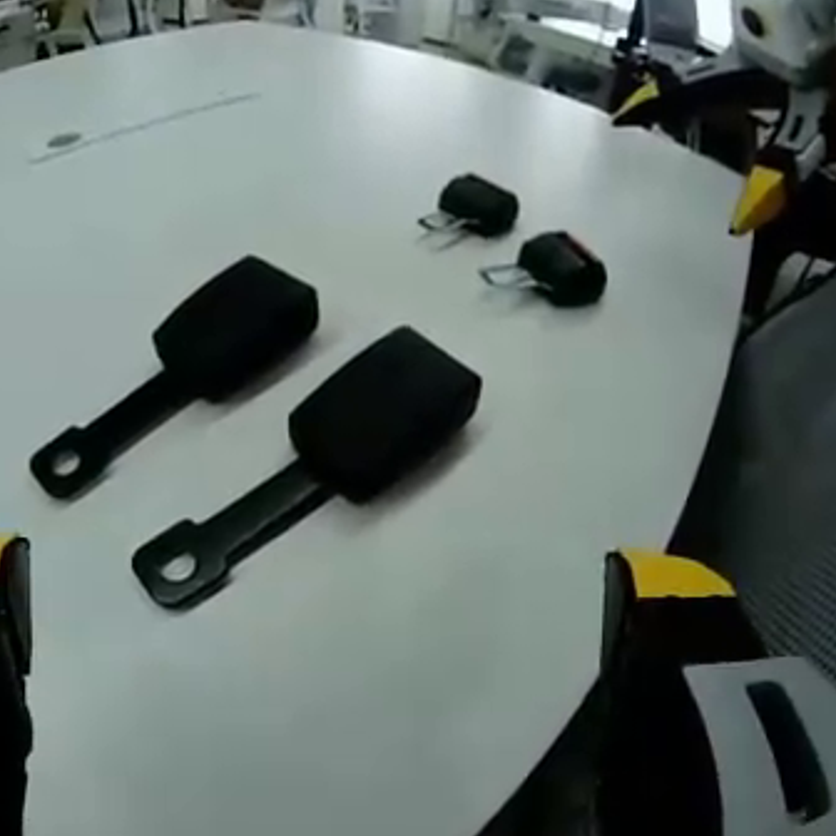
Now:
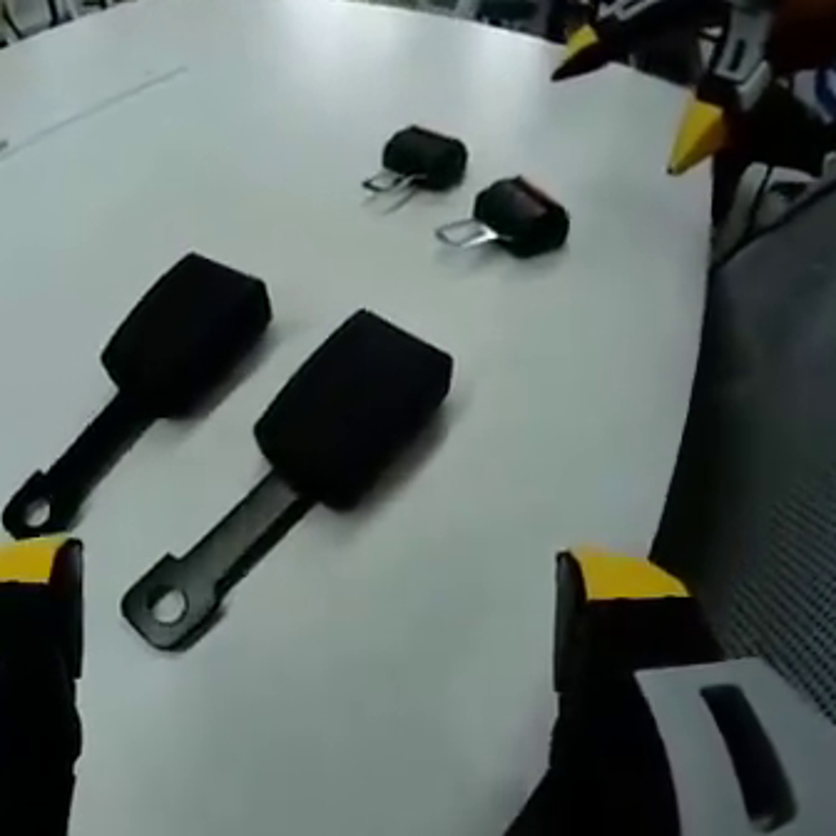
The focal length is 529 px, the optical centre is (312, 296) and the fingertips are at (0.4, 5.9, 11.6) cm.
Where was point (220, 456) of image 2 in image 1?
[250, 439]
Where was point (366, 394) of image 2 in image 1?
[398, 400]
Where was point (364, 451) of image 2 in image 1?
[388, 452]
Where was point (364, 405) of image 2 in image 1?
[395, 407]
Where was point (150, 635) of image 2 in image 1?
[156, 592]
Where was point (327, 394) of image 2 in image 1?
[360, 396]
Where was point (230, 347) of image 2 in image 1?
[275, 344]
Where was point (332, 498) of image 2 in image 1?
[351, 492]
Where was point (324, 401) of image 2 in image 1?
[357, 402]
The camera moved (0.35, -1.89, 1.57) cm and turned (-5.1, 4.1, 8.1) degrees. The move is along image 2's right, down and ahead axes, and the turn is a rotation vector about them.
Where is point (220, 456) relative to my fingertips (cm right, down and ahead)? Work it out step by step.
Same point in image 1: (250, 439)
Lens distortion: small
Corrected for the turn = (250, 439) rotated by (5.1, -4.1, -8.1) degrees = (230, 401)
Parallax in y = 401 - 456 = -55 px
Pixels from centre = 401 - 296 = 105 px
Depth = (focal length · move down - pixels from centre · move ahead) / parallax = (529 · (-1.89) - 105 · 1.57) / (-55) = (-999.81 - 164.85) / (-55) = -1164.66 / (-55) = 21.2 cm
Right of the camera ≈ -3.9 cm
Down from the camera ≈ 6.7 cm
Offset = (right, down, depth) - fingertips = (-3.9, 6.7, 21.2) - (0.4, 5.9, 11.6) = (-4.3, 0.8, 9.6) cm
Would the fingertips close on that exact spot? no
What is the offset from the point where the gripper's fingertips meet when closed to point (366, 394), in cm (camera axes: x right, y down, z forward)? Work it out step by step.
Same point in image 1: (398, 400)
Lens distortion: small
Corrected for the turn = (398, 400) rotated by (5.1, -4.1, -8.1) degrees = (369, 341)
Parallax in y = 341 - 394 = -53 px
Pixels from centre = 341 - 296 = 45 px
Depth = (focal length · move down - pixels from centre · move ahead) / parallax = (529 · (-1.89) - 45 · 1.57) / (-53) = (-999.81 - 70.65) / (-53) = -1070.46 / (-53) = 20.2 cm
Right of the camera = (x - centre x) · depth / focal length = (366 - 312) · 20.2 / 529 = 2.1 cm
Down from the camera = (y - centre y) · depth / focal length = (394 - 296) · 20.2 / 529 = 3.7 cm
Offset = (right, down, depth) - fingertips = (2.1, 3.7, 20.2) - (0.4, 5.9, 11.6) = (1.7, -2.2, 8.6) cm
Would the fingertips close on that exact spot? no
